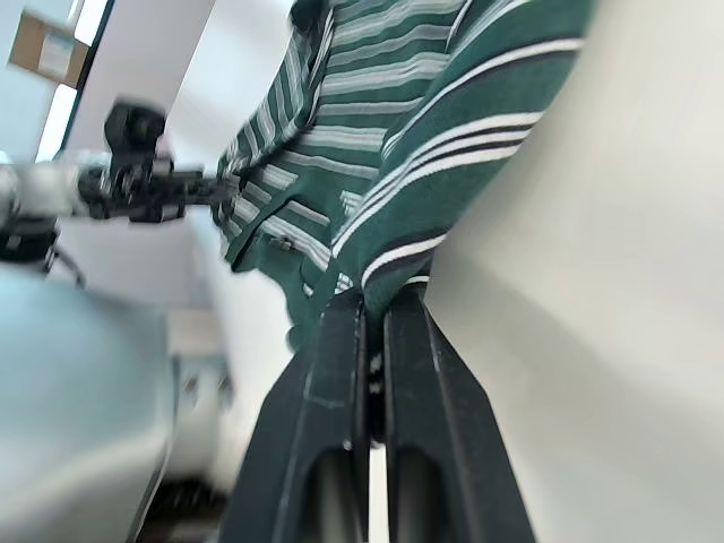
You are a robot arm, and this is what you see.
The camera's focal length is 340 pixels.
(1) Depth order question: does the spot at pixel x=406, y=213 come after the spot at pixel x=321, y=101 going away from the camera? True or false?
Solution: false
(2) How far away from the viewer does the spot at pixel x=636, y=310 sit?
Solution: Close to 3.4 inches.
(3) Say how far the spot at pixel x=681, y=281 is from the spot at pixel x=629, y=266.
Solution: approx 0.4 inches
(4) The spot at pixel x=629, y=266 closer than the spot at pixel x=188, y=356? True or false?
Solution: true
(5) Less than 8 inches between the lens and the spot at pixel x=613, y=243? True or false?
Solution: true
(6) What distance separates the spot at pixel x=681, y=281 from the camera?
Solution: Depth: 3.2 inches.
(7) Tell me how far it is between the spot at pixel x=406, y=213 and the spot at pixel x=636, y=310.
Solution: I get 2.5 inches.
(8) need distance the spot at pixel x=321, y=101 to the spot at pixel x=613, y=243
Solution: Just about 9.0 inches.
